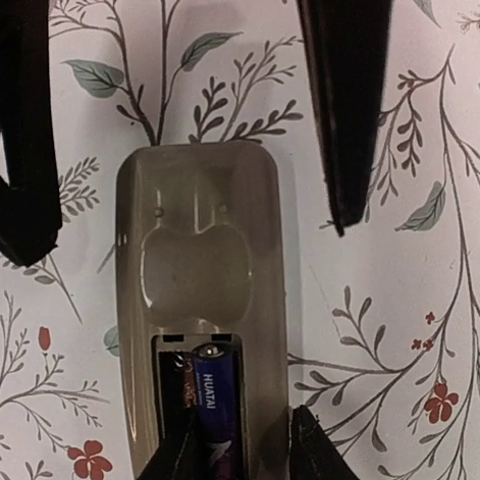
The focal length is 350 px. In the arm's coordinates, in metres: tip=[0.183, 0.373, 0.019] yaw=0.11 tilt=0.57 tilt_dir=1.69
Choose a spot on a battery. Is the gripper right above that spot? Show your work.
Battery: at (214, 364)
Spot straight below the gripper: (244, 420)
Error right in the picture ≈ -0.008 m
Error up in the picture ≈ 0.021 m
Picture right, in the arm's axes = (cos(yaw), sin(yaw)) = (cos(0.11), sin(0.11)) = (0.994, 0.110)
Picture up, in the arm's axes = (-sin(yaw), cos(yaw)) = (-0.110, 0.994)
Move = error right * picture right + error up * picture up = -0.008 * (0.994, 0.110) + 0.021 * (-0.110, 0.994) = (-0.010, 0.020) m
Goal = tip + move = (0.183, 0.373) + (-0.010, 0.020) = (0.173, 0.393) m
Distance to move = sqrt((-0.010)^2 + 0.020^2) = 0.022 m
Lined up (within 0.02 m)? 0.022 >= 0.02, so no
